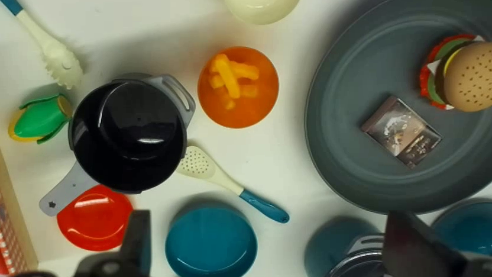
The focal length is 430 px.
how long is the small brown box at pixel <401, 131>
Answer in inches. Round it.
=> 3
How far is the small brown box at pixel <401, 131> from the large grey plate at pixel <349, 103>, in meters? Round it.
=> 0.06
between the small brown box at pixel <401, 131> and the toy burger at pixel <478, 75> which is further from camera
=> small brown box
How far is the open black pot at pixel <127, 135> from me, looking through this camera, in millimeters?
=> 505
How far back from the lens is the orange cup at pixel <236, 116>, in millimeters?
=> 423
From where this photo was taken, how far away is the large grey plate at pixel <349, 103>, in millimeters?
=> 492
